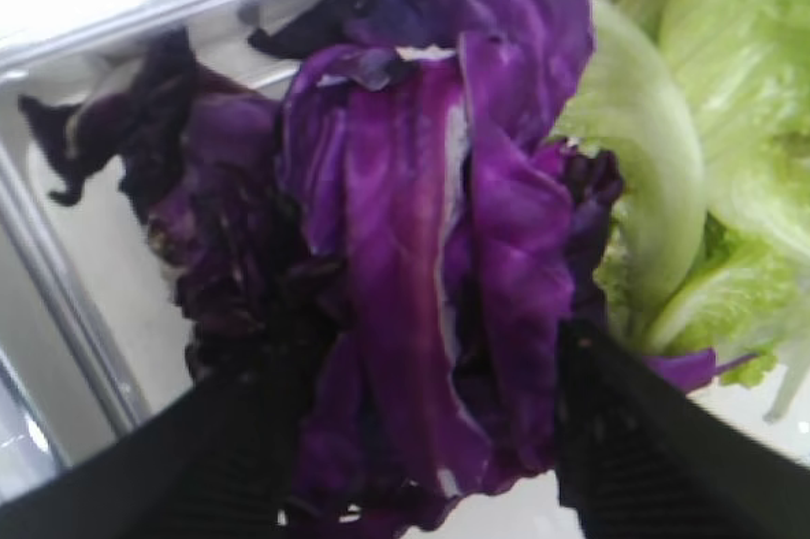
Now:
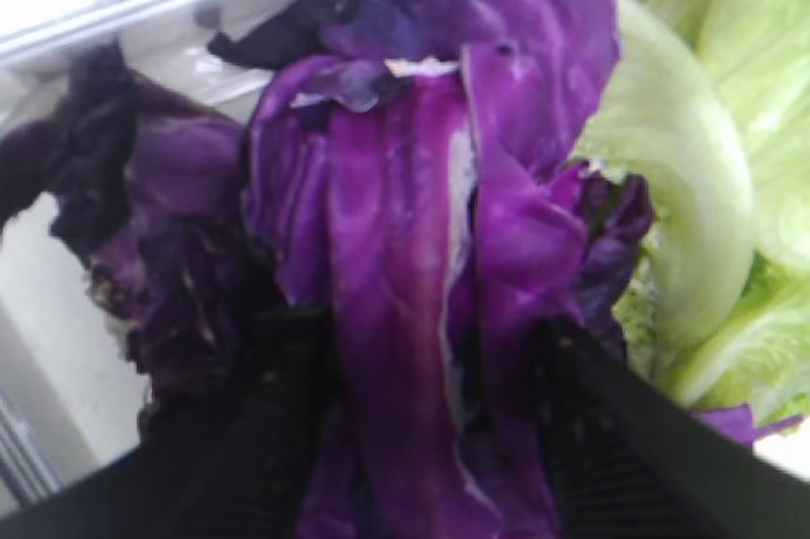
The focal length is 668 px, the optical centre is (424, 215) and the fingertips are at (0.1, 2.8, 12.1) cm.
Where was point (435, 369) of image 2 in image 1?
[431, 306]
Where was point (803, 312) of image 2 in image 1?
[754, 269]
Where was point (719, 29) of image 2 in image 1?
[674, 24]
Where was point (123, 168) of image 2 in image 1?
[180, 135]
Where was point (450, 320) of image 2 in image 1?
[446, 266]
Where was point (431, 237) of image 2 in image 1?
[429, 192]
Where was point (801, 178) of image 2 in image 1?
[748, 152]
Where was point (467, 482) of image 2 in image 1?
[459, 408]
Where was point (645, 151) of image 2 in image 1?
[614, 129]
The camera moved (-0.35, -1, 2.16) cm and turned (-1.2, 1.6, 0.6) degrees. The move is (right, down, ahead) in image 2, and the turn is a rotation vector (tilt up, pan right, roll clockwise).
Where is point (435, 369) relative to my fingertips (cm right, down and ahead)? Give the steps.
Same point in image 1: (431, 306)
Lens distortion: small
Without the rotation = (431, 306) rotated by (1.2, -1.6, -0.6) degrees = (413, 292)
Parallax in y = 292 - 369 = -77 px
Pixels from centre = 292 - 215 = 77 px
Depth = (focal length × move down - pixels from centre × move ahead) / parallax = (668 × (-1) - 77 × 2.16) / (-77) = (-668 - 166.32) / (-77) = -834.32 / (-77) = 10.8 cm
Right of the camera = (x - centre x) × depth / focal length = (435 - 424) × 10.8 / 668 = 0.2 cm
Down from the camera = (y - centre y) × depth / focal length = (369 - 215) × 10.8 / 668 = 2.5 cm
From the fingertips = (right, down, depth) - fingertips = (0.2, 2.5, 10.8) - (0.1, 2.8, 12.1) = (0.1, -0.3, -1.3) cm
Would closing now pinch that exact spot? yes
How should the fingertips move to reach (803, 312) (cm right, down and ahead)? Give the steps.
Same point in image 1: (754, 269)
Lens distortion: small
Without the rotation = (754, 269) rotated by (1.2, -1.6, -0.6) degrees = (731, 251)
Parallax in x = 731 - 803 = -72 px
Pixels from centre = 731 - 424 = 307 px
Depth = (focal length × move right - pixels from centre × move ahead) / parallax = (668 × (-0.35) - 307 × 2.16) / (-72) = (-233.8 - 663.12) / (-72) = -896.92 / (-72) = 12.5 cm
Right of the camera = (x - centre x) × depth / focal length = (803 - 424) × 12.5 / 668 = 7.1 cm
Down from the camera = (y - centre y) × depth / focal length = (312 - 215) × 12.5 / 668 = 1.8 cm
From the fingertips = (right, down, depth) - fingertips = (7.1, 1.8, 12.5) - (0.1, 2.8, 12.1) = (7.0, -1.0, 0.4) cm
Would closing now pinch that exact spot? no
